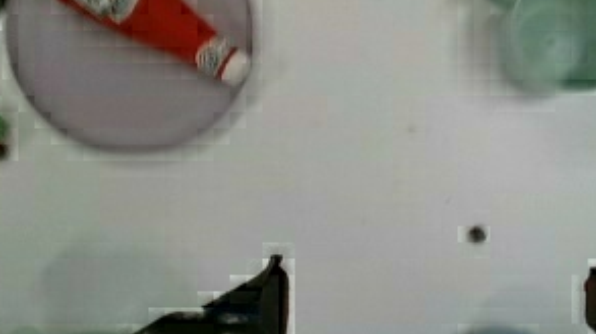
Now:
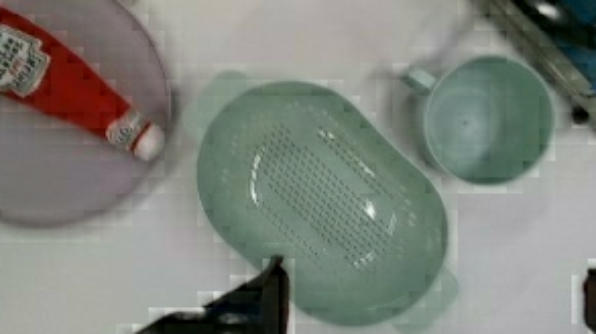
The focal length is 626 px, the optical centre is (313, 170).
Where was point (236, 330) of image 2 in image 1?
on the gripper
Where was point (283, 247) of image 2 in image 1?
out of view
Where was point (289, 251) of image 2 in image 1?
out of view
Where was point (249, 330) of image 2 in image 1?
on the gripper
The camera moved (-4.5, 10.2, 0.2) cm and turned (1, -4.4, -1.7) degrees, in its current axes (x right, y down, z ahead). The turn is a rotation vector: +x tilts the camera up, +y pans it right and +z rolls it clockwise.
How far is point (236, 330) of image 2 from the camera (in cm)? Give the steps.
Match in image 1: it moves with the camera, so can't triangulate
Depth by eye ≈ 11.6 cm
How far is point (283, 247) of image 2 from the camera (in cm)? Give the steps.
Match in image 1: out of view, so can't triangulate
Depth by eye ≈ 57.9 cm
